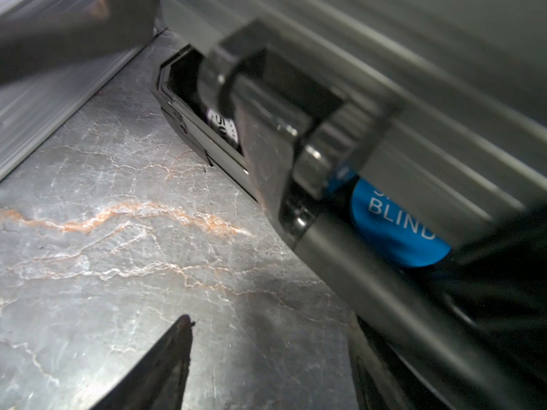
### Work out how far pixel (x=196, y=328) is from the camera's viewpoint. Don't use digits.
Twelve centimetres.

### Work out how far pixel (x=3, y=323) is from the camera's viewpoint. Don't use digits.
Twelve centimetres.

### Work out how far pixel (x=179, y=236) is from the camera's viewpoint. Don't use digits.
Fourteen centimetres.

